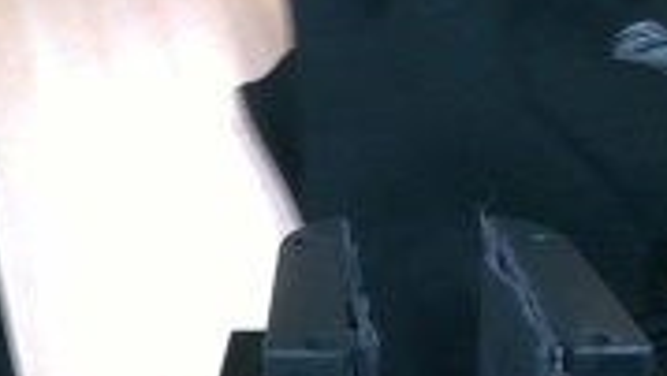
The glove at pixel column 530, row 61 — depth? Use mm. 174 mm.
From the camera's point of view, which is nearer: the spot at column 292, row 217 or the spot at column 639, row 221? The spot at column 639, row 221.
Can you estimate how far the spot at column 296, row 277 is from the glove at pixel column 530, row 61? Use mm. 104 mm.
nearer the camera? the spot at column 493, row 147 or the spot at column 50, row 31 The spot at column 493, row 147.
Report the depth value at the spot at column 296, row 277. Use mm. 88 mm.
